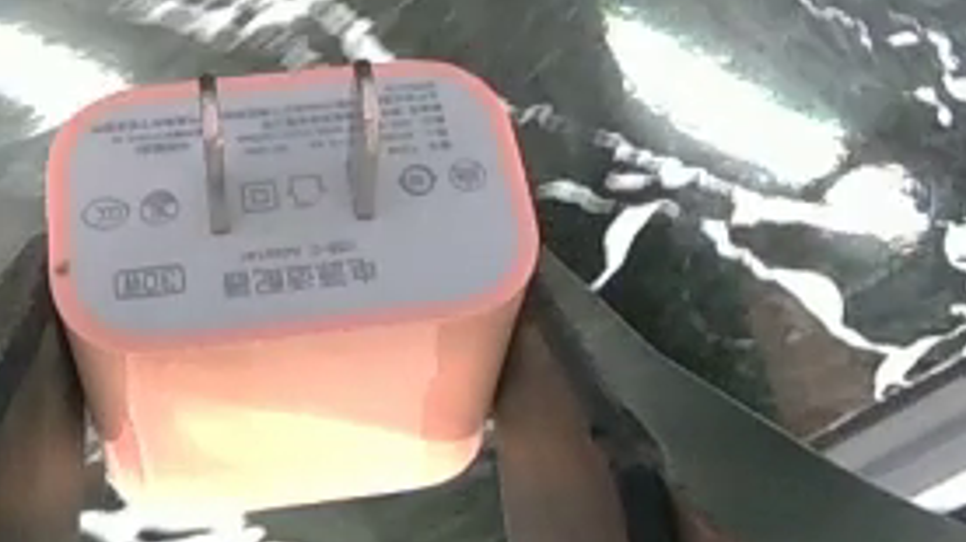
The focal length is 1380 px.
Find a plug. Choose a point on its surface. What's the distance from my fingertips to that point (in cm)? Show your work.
Where the fingertips would meet: at (298, 270), depth ≈ 14.9 cm
Plug: at (295, 253), depth ≈ 11.7 cm
Ahead = object depth - fingertip depth = 11.7 - 14.9 = -3.2 cm
Right of the fingertips ≈ 0.0 cm
Down from the fingertips ≈ -0.6 cm
Total distance = sqrt(ahead^2 + right^2 + down^2) = sqrt((-3.2)^2 + 0.0^2 + (-0.6)^2) = 3.3 cm
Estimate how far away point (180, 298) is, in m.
0.115
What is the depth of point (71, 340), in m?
0.115
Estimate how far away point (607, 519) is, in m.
0.087
